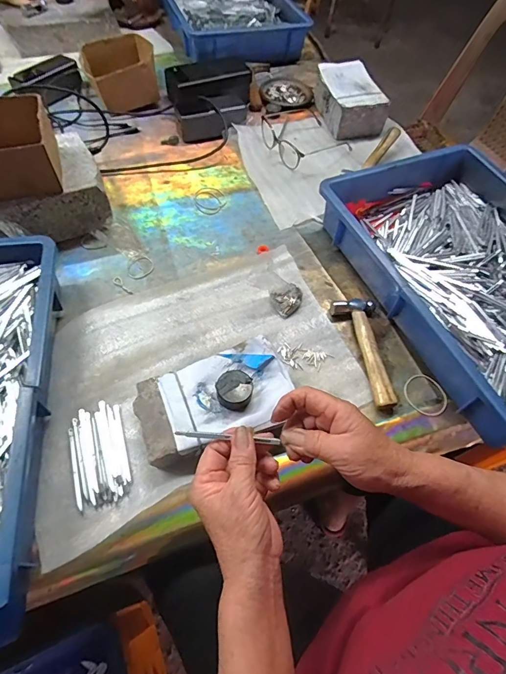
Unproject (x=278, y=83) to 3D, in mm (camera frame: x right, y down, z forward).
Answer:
(53, -530, 800)

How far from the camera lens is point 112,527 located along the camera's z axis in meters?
0.372

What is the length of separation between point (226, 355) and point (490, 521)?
28.6 cm

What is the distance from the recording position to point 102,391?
17.46 inches

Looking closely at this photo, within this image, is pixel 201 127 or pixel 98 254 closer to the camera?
pixel 98 254

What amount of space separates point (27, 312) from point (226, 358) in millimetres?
239

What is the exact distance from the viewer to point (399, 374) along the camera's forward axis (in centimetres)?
48.7

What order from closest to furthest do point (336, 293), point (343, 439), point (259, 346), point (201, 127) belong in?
point (343, 439) < point (259, 346) < point (336, 293) < point (201, 127)

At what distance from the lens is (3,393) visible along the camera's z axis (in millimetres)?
407

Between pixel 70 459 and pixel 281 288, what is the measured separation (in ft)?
1.059

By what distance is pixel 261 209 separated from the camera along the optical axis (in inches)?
24.82

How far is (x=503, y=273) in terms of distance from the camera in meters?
0.522

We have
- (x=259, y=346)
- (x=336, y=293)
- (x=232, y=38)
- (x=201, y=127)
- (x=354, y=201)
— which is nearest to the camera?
(x=259, y=346)

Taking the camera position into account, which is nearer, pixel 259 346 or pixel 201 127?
pixel 259 346

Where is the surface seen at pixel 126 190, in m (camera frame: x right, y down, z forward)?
(-0.208, -0.242, 0.629)

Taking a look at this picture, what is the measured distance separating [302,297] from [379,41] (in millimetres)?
2012

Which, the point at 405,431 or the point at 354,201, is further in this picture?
the point at 354,201

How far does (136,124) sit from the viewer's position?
0.718 m

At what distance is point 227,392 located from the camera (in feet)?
1.291

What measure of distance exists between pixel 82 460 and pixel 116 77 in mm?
649

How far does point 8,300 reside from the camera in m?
0.454

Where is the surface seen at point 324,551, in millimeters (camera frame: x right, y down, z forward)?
(156, 469, 835)

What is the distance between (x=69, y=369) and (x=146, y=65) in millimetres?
588
